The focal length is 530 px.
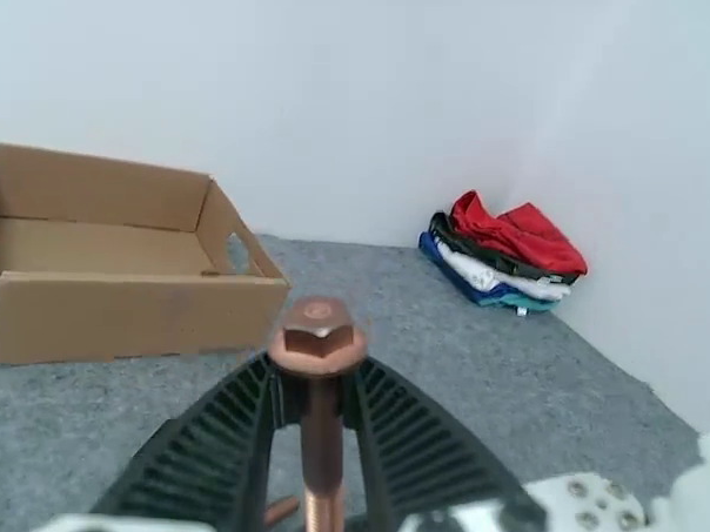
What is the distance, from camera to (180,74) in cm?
48.0

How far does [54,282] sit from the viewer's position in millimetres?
306

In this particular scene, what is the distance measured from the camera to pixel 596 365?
663mm

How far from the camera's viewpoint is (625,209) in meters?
0.688

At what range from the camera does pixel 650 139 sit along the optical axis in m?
0.664

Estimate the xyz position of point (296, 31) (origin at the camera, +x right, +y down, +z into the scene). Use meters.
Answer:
(-0.056, -0.226, 0.512)

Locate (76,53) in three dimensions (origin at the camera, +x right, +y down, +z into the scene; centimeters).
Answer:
(-22.5, -17.2, 42.8)

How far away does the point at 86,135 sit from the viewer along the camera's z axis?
0.466 metres

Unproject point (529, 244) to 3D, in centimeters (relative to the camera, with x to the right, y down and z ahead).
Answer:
(23.7, -2.9, 72.4)

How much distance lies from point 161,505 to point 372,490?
35mm

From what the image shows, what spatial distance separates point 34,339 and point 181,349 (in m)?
0.096

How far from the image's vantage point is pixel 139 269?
1.507 ft

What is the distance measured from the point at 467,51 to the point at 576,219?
0.280m

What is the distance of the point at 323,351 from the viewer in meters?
0.116

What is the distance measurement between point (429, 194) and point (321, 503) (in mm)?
629

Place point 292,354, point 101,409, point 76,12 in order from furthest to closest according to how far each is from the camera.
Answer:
point 76,12 → point 101,409 → point 292,354

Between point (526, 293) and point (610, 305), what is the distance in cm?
11.1

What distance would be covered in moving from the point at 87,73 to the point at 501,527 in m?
0.481

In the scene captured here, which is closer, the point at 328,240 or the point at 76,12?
the point at 76,12

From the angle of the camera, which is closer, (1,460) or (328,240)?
(1,460)

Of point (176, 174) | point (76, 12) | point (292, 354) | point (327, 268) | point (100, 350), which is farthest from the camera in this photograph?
point (327, 268)

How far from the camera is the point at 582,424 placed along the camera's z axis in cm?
53.0

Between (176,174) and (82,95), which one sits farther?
(176,174)
